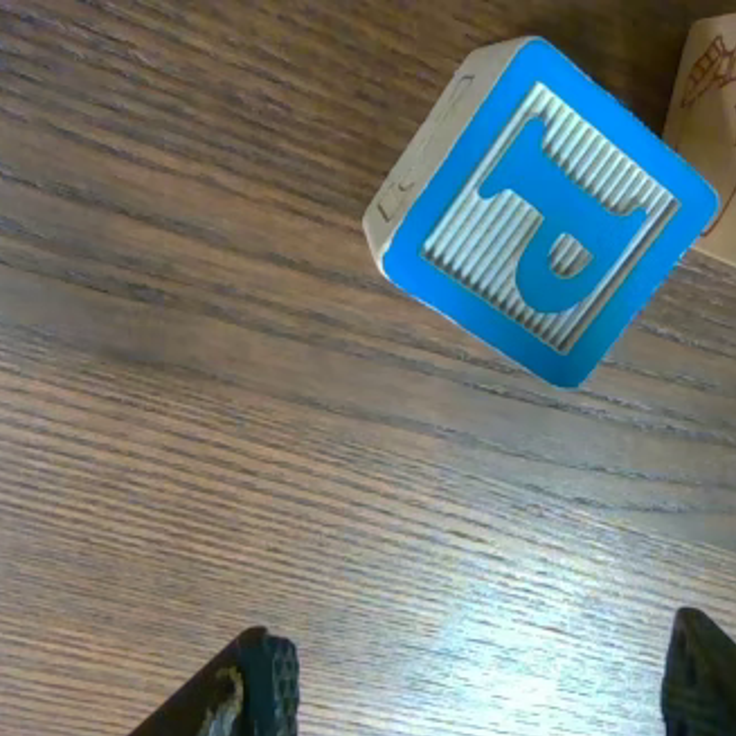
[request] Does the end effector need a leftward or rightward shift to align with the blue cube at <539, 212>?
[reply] Hmm, right.
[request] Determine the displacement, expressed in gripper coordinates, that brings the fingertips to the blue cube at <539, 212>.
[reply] The gripper should go 1.1 cm right, 5.6 cm up and 1.2 cm forward.
